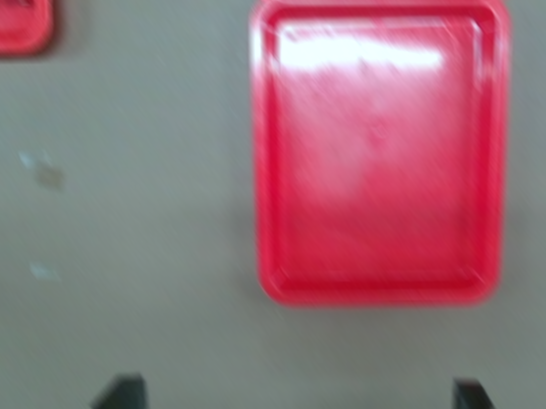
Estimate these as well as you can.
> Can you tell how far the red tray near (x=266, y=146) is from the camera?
55.7 centimetres
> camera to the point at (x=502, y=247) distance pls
57.0 centimetres
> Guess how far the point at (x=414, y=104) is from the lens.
55.4 centimetres
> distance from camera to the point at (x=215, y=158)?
59.8 centimetres
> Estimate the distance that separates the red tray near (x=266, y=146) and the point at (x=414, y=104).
16.6 centimetres
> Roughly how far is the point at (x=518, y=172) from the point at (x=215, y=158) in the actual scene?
33.8 centimetres
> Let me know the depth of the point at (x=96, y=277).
64.3 centimetres
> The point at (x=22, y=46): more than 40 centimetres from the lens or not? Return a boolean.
True
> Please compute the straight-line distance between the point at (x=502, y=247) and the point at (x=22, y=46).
56.2 centimetres
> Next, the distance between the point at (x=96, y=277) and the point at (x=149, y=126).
19.1 centimetres
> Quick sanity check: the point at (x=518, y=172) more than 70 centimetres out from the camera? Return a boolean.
False
